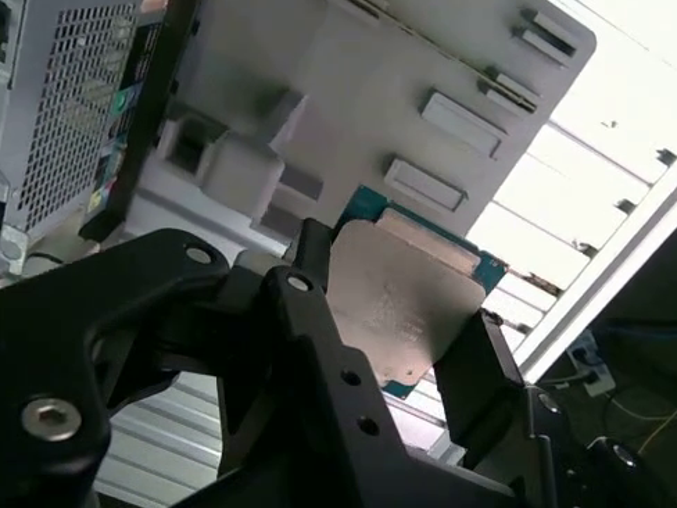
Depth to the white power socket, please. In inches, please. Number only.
55.0

